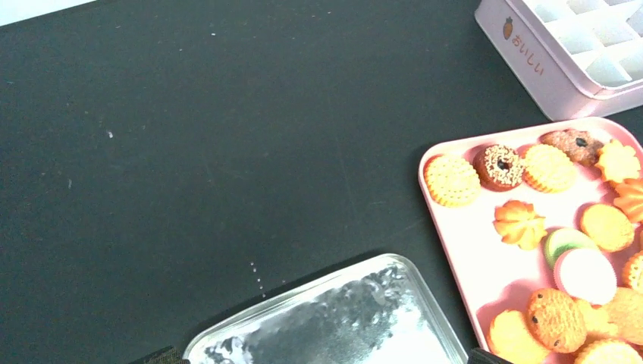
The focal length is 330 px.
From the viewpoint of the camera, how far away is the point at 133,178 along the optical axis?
29.0 centimetres

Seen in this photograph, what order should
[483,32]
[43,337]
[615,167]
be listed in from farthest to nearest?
[483,32] > [615,167] > [43,337]

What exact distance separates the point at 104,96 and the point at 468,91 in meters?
0.371

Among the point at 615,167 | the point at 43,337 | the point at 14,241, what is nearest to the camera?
the point at 43,337

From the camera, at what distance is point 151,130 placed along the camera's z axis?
1.020 feet

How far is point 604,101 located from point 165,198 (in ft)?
1.331

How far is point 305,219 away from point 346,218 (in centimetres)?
3.5

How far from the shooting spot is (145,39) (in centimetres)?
35.9

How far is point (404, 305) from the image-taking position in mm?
251

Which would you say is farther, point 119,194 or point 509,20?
point 509,20

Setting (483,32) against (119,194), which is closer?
(119,194)

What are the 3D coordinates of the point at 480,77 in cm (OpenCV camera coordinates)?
(16.9, -11.5, 35.4)

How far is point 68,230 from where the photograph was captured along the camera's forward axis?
10.58 inches

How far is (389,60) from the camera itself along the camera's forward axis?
0.359 m

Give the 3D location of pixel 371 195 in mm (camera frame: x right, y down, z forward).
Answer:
(42, 9, 291)

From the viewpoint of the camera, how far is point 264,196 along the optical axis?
287mm

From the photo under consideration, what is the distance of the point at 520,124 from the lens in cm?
33.0

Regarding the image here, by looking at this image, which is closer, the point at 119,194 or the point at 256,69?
the point at 119,194

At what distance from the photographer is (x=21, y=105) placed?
0.318 m

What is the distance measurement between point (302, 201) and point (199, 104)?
5.76 inches

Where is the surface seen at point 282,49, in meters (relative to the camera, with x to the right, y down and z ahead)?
(-0.046, -0.147, 0.359)

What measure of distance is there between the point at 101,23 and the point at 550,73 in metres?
0.478

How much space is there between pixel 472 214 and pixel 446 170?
44 millimetres
